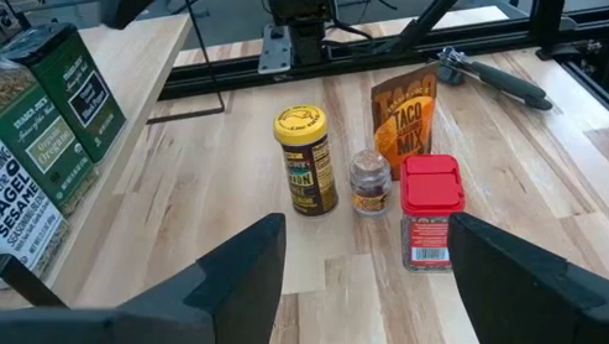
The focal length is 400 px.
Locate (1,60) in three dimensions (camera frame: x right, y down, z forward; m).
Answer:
(-0.157, -0.058, 0.218)

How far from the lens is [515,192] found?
0.393m

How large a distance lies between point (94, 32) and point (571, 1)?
294.3 cm

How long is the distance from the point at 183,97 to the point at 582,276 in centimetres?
65.2

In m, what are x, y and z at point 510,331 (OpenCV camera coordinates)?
(0.040, 0.031, 0.074)

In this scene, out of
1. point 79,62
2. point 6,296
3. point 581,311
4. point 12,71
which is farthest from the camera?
point 79,62

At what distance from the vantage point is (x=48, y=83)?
0.818ft

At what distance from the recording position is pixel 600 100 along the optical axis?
0.475 meters

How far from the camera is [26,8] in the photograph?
3.625 m

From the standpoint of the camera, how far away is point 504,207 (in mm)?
382

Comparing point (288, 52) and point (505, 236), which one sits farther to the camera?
point (288, 52)

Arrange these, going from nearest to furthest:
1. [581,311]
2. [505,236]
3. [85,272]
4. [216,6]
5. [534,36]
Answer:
[581,311] < [505,236] < [85,272] < [534,36] < [216,6]

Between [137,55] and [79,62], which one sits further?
[137,55]

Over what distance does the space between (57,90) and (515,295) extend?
275mm

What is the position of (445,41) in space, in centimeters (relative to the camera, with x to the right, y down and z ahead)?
(22.8, -21.1, 62.5)

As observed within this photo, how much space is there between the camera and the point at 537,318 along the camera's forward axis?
65mm

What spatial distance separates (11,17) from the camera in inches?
144.75

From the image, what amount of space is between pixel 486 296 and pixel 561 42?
2.156 ft

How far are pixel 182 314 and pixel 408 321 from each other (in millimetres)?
293

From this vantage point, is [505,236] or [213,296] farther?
[505,236]

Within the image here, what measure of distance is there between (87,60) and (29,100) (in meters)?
0.076

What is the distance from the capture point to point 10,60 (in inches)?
9.38

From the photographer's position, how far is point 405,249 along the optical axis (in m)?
0.338
